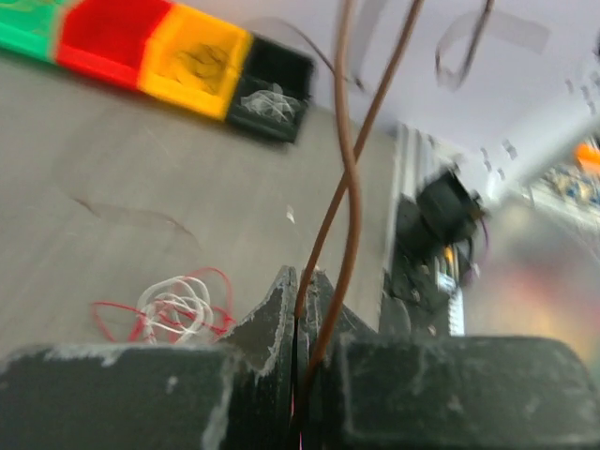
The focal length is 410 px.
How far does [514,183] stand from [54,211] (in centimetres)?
53.9

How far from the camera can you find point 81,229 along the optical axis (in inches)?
18.35

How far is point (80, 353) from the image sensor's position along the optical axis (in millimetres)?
34

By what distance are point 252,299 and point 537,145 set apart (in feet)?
1.24

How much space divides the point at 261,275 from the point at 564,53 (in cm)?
62.2

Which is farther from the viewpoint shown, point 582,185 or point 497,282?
point 582,185

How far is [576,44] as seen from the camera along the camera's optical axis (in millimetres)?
648

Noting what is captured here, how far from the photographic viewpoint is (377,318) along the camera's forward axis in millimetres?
526

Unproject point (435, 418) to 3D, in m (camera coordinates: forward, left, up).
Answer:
(0.030, -0.010, -0.015)

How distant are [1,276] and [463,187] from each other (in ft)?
1.72

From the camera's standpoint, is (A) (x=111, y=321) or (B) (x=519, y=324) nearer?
(A) (x=111, y=321)

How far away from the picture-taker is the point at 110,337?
0.41 meters

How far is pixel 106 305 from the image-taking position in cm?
42.6

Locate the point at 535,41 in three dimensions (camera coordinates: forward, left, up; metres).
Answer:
(0.658, -0.392, 0.305)

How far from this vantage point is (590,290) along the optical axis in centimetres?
70.4

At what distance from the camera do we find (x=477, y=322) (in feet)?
1.89

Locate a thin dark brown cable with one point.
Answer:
[335, 206]

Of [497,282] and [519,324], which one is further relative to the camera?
[497,282]
